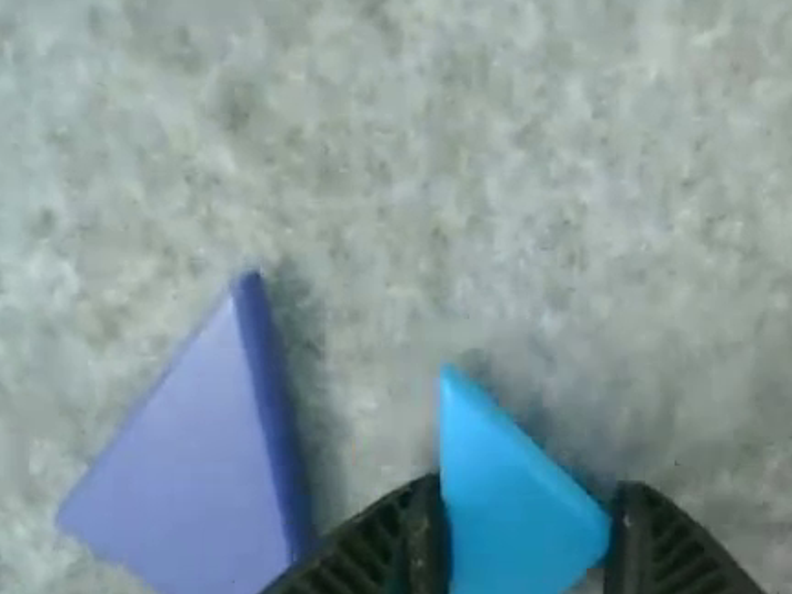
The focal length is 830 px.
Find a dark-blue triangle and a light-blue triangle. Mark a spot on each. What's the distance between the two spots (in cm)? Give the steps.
Dark-blue triangle: pixel (191, 501), depth ~ 12.6 cm
Light-blue triangle: pixel (530, 532), depth ~ 11.7 cm
Difference across the image ~ 5.1 cm
Depth difference = 12.6 - 11.7 = 0.9 cm
Distance = sqrt(difference across the image**2 + depth difference**2) = sqrt(5.1**2 + 0.9**2) = 5.2 cm
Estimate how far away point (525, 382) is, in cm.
12.7
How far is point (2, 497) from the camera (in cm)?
14.0
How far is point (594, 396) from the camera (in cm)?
12.8
